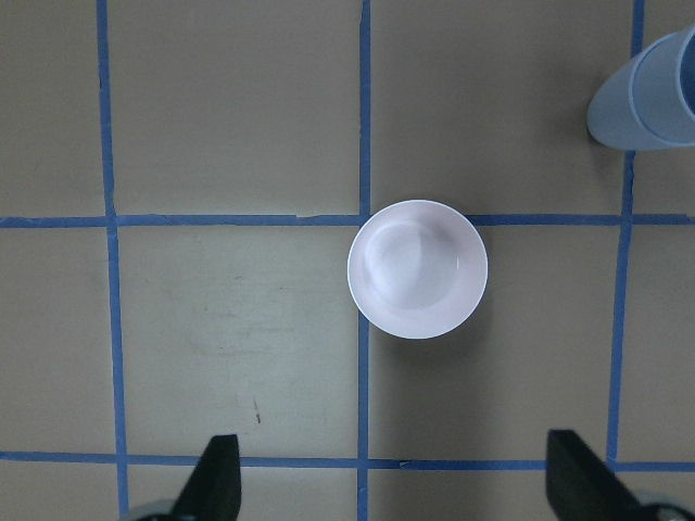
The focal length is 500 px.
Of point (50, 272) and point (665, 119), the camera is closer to point (665, 119).
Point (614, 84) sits 38.6 centimetres from the camera.
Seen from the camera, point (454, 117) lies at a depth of 45.7 centimetres.
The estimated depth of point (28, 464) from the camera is 50.7 centimetres.
